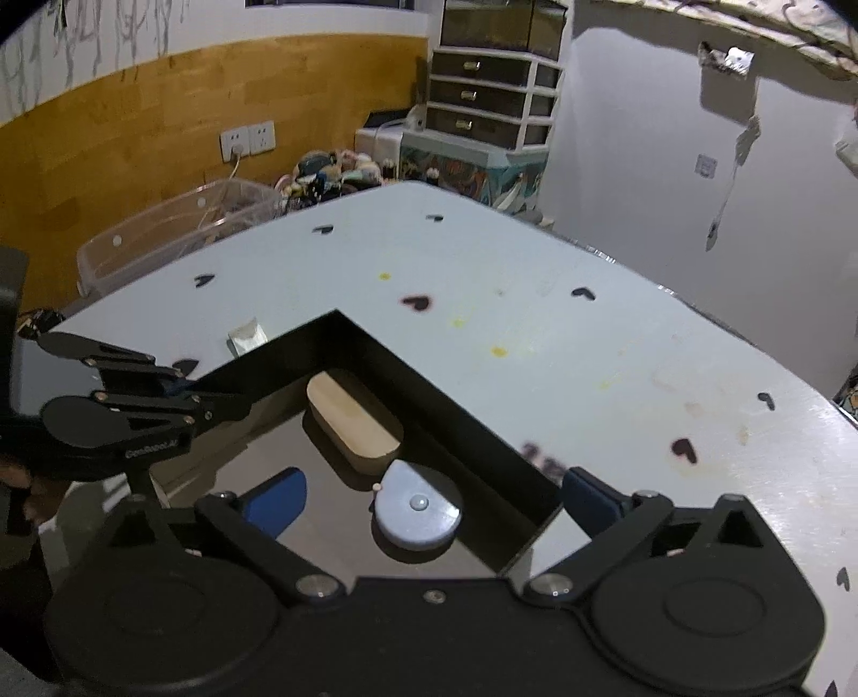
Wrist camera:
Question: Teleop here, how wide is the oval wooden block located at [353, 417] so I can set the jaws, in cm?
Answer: ~4.1 centimetres.

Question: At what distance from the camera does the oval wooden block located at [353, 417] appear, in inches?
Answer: ~10.2 inches.

